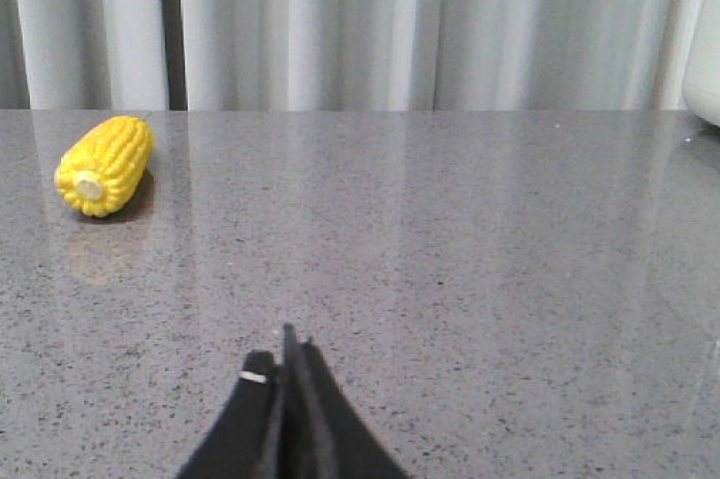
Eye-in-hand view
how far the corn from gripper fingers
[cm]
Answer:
Approx. 36.4 cm
